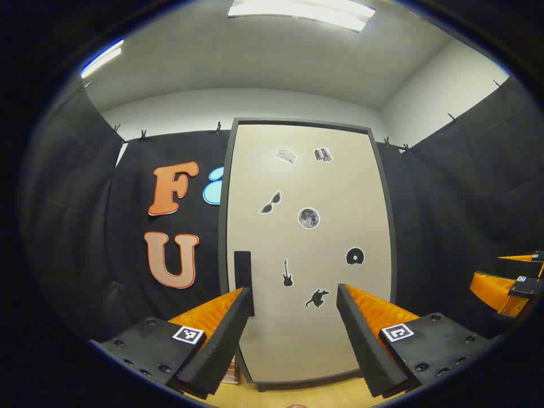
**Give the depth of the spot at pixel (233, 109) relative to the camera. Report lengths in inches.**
64.6 in

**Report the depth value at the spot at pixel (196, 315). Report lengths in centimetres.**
9.0 cm

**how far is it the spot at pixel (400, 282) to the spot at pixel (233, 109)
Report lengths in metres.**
2.199 m

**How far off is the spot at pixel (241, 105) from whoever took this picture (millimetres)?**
1670 mm

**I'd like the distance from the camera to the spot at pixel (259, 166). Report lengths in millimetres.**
389 mm

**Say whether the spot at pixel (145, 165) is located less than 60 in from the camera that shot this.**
yes

